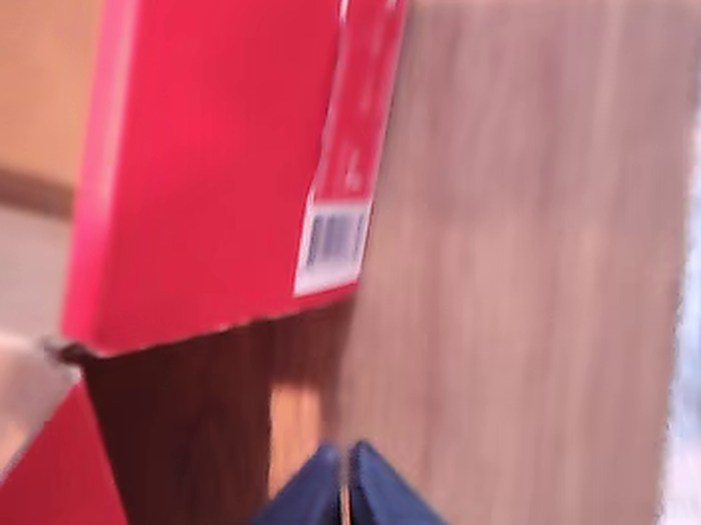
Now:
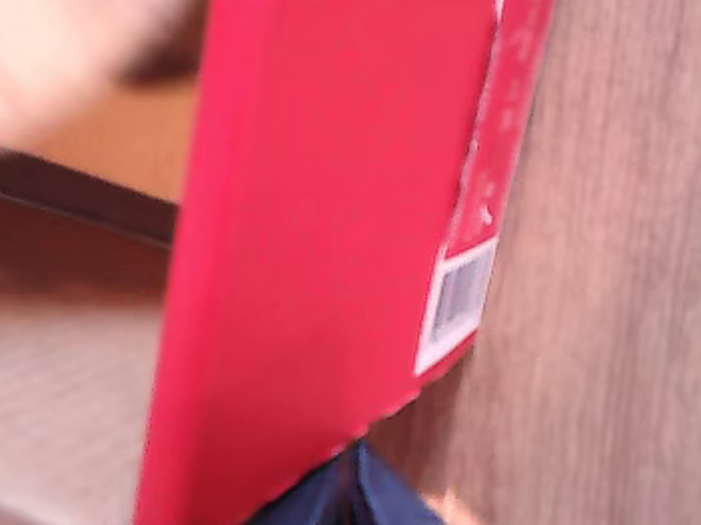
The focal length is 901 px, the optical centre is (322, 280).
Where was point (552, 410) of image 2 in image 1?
[380, 320]
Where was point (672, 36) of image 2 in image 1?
[453, 23]
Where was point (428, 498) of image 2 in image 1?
[289, 404]
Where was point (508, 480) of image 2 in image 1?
[349, 382]
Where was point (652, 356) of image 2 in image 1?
[451, 270]
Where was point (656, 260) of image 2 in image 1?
[450, 194]
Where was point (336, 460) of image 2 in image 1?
on the gripper
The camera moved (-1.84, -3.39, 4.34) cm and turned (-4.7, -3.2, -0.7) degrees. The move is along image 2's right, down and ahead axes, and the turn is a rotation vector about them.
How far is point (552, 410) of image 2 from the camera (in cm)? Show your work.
In image 1: (380, 320)
Lens distortion: small
Corrected for the turn = (380, 320) rotated by (4.7, 3.2, 0.7) degrees = (431, 247)
Disparity in y = 247 - 410 = -163 px
Pixels from centre = 247 - 280 = -33 px
Depth = (focal length * move down - pixels from centre * move ahead) / disparity = (901 * (-3.39) - (-33) * 4.34) / (-163) = (-3054.39 - (-143.22)) / (-163) = -2911.17 / (-163) = 17.9 cm
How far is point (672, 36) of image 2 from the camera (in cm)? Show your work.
In image 1: (453, 23)
Lens distortion: small
Corrected for the turn = (453, 23) rotated by (4.7, 3.2, 0.7) degrees = (513, -60)
Disparity in x = 513 - 672 = -159 px
Pixels from centre = 513 - 322 = 191 px
Depth = (focal length * move right - pixels from centre * move ahead) / disparity = (901 * (-1.84) - 191 * 4.34) / (-159) = (-1657.84 - 828.94) / (-159) = -2486.78 / (-159) = 15.6 cm
